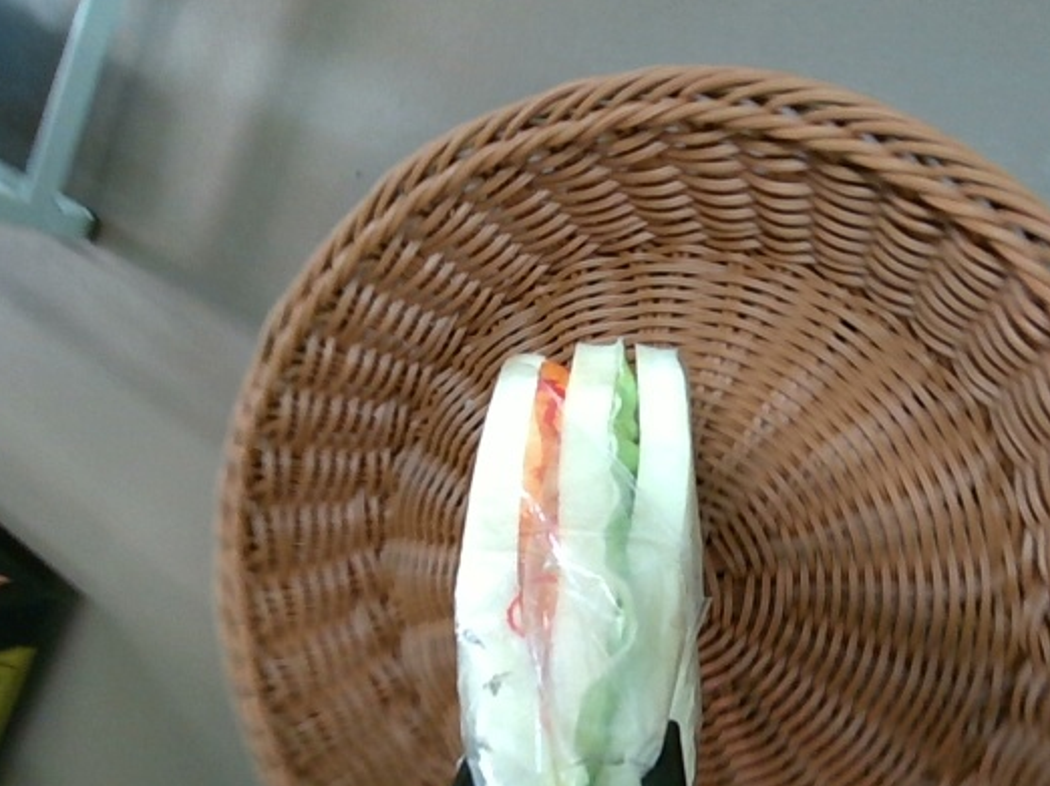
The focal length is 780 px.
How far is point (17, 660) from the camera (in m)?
0.353
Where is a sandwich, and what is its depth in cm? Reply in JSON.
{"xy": [578, 608], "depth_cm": 13.3}
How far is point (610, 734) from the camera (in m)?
0.124
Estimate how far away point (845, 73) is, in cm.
25.1
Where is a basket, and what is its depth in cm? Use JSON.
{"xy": [944, 505], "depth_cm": 23.6}
